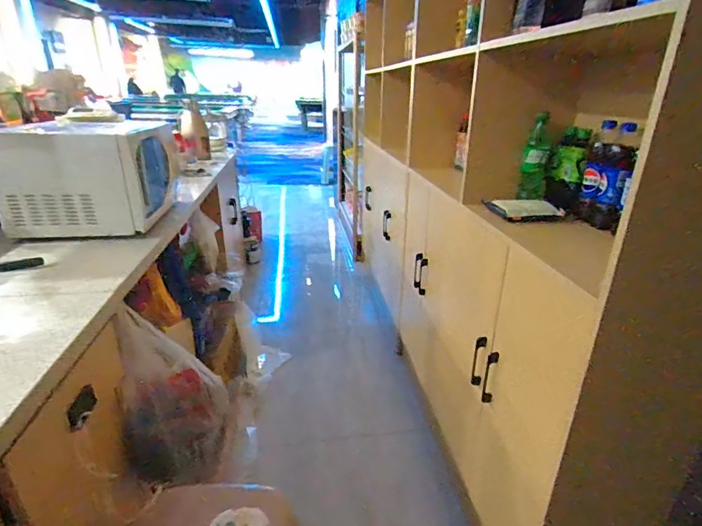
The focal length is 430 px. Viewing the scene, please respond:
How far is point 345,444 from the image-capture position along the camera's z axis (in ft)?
5.614

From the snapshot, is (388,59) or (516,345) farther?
(388,59)

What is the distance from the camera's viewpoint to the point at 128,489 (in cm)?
75.6

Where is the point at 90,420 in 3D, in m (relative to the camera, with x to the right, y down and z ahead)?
(-0.436, 0.267, 0.736)

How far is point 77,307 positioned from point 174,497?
1.266ft

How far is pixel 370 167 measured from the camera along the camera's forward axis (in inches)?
105.37

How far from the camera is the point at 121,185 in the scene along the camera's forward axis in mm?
1101

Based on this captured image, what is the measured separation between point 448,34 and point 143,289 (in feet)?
4.278

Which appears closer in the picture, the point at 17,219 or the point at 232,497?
the point at 232,497

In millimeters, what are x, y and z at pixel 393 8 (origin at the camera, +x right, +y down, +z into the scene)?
(199, -1155, 2046)

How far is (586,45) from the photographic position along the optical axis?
880 mm

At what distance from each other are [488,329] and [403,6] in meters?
1.595

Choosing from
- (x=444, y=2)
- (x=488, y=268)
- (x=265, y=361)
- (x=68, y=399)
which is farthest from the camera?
(x=265, y=361)

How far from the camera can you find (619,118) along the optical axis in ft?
3.011

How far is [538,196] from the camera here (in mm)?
1147

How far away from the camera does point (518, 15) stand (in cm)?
96.7

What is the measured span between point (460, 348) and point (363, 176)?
184.5 cm

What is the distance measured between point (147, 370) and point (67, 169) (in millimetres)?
521

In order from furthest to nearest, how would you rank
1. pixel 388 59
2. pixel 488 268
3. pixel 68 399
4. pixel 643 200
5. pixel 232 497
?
pixel 388 59, pixel 488 268, pixel 232 497, pixel 68 399, pixel 643 200

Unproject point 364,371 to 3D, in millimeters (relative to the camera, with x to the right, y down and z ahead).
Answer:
(79, 595, 2329)

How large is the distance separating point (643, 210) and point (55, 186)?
1224mm

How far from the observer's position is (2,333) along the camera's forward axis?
700 millimetres

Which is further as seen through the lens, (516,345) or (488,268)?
(488,268)
